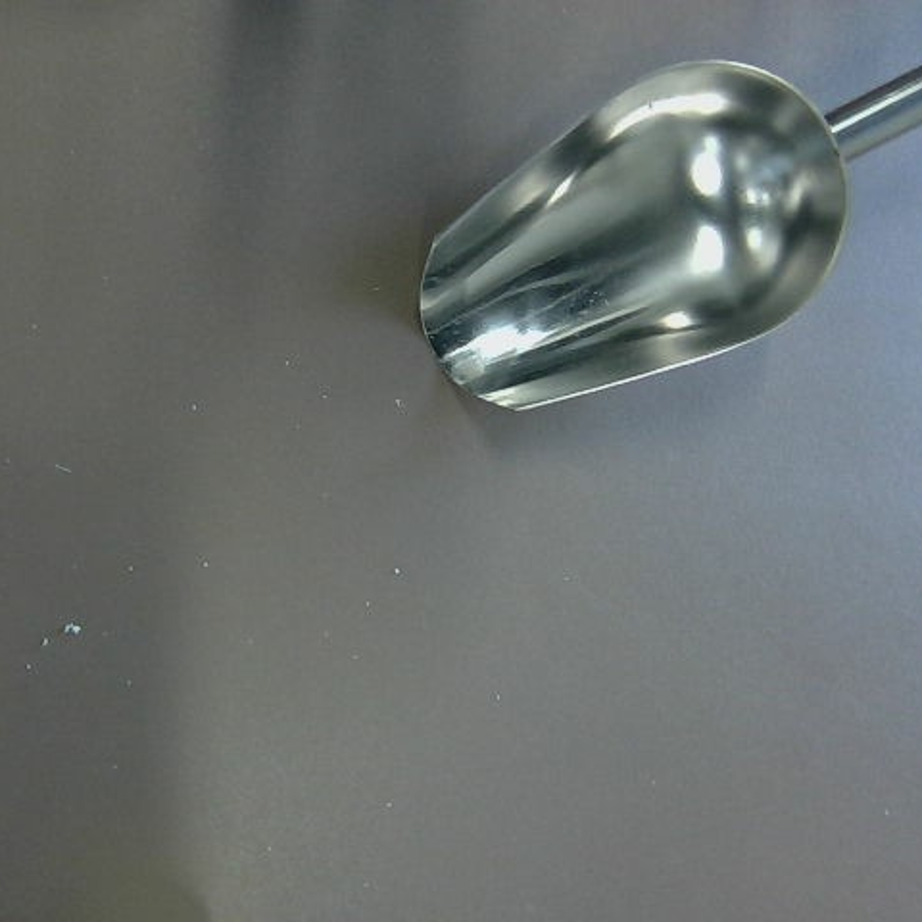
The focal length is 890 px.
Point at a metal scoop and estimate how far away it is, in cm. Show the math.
Location: (677, 225)
Edge pixels: (632, 87), (786, 318)
Size in the image = √((786 - 632)² + (318 - 87)²) = 278 px
Actual size ≈ 9.6 cm
Distance = focal length · actual size / size in the image = 890 · 9.6 / 278 = 30.7 cm
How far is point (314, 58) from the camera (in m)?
0.325
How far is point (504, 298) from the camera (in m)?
0.314
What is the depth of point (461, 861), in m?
0.329
